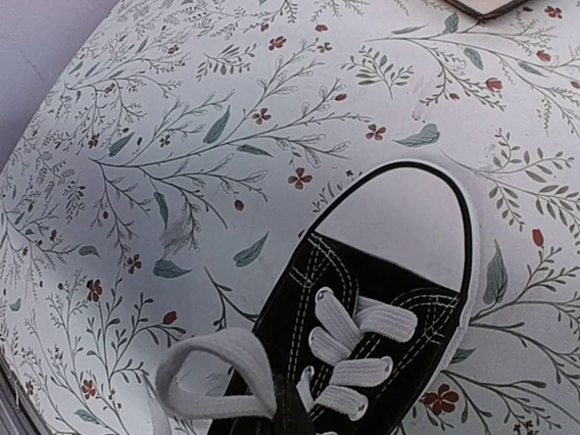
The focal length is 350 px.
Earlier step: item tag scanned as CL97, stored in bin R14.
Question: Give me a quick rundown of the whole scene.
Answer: A black and white lace-up shoe lies on a pale surface printed with flowers and leaves, its toe pointing up and to the right. A loop of white lace sticks out on its left side. Part of another object with a dark edge shows at the top right.

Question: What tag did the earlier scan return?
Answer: The earlier scan returned tag CL97.

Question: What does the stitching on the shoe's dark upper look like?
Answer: It has light-coloured stitching running in parallel dashed lines along the panels.

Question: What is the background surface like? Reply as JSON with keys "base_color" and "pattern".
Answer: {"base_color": "white", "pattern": "floral with leafy stems"}

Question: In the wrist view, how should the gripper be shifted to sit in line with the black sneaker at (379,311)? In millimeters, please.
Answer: 40 mm to the right and 4 mm up

